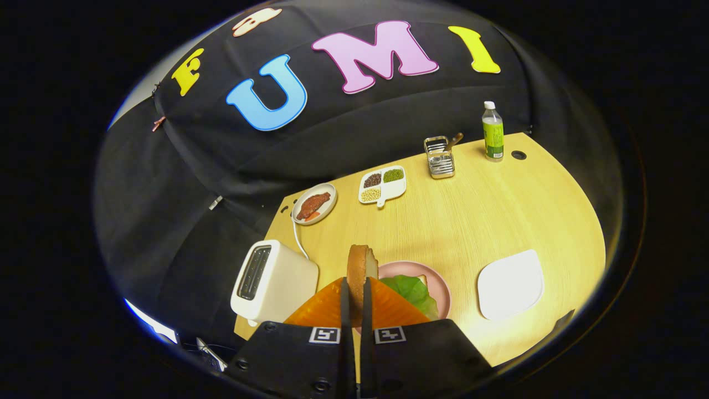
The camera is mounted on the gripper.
camera to point (340, 227) distance pls
A) 29.3 cm
B) 53.0 cm
C) 16.2 cm
D) 8.9 cm
Answer: B
Distance of point (414, 175) from the lens?
A) 31.7 cm
B) 97.3 cm
C) 55.6 cm
Answer: C
Estimate the distance from the camera to point (491, 208).
A) 77.7 cm
B) 35.7 cm
Answer: B
depth of point (477, 139)
A) 57.3 cm
B) 264.7 cm
C) 26.7 cm
D) 123.2 cm
Answer: A
Find the depth of point (401, 119).
A) 143.7 cm
B) 89.8 cm
C) 56.2 cm
D) 35.1 cm
Answer: C
Is the gap between the camera and point (489, 139) smaller than 17 cm?
A) No
B) Yes
Answer: A
